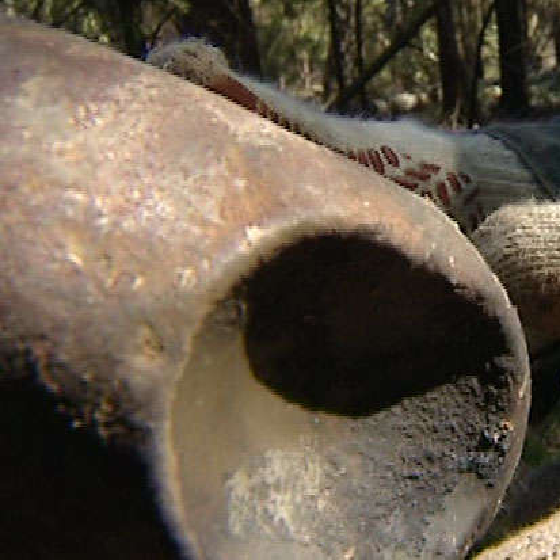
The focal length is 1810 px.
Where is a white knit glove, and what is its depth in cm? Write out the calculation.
Location: (374, 143)
Edges: (149, 53), (540, 194)
Span in the image = √((540 − 149)² + (194 − 53)²) = 416 px
Physical span ≈ 17.0 cm
Depth = focal length × physical span / span in the image = 1810 × 17.0 / 416 = 74.0 cm
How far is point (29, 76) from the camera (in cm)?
47.2
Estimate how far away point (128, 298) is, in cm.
45.4
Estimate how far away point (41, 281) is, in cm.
45.0
